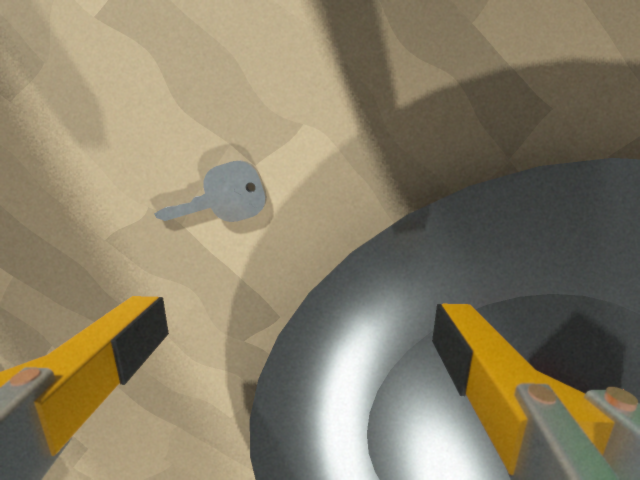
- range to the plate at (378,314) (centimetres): 12.8
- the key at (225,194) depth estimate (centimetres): 12.3
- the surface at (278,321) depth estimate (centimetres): 14.4
